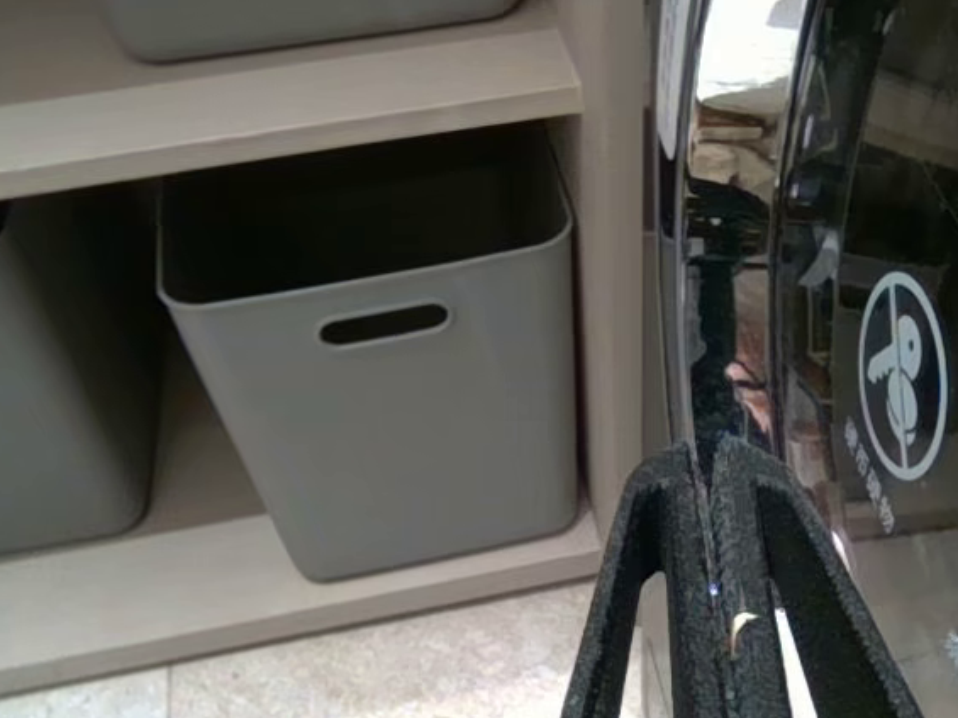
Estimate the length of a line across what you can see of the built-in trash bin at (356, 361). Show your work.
Actual size: about 23.6 cm
Opposite edges: (206, 385), (571, 327)
Apparent size = sqrt((571 - 206)^2 + (385 - 327)^2) = 370 px
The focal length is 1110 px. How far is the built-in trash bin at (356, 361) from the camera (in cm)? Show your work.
Depth = focal length * actual size / apparent size = 1110 * 23.6 / 370 = 70.8 cm
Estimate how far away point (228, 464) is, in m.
0.961
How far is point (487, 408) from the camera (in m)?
0.767
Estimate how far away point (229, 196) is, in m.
0.829
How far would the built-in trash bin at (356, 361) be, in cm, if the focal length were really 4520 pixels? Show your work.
Depth = focal length * actual size / apparent size = 4520 * 23.6 / 370 = 288.3 cm
